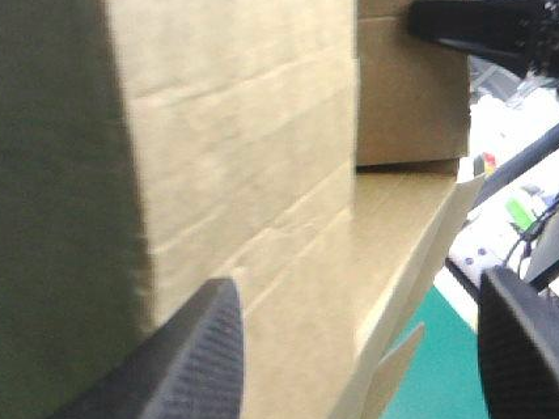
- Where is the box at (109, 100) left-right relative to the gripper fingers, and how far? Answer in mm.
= left 38
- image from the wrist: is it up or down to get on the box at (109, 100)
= up
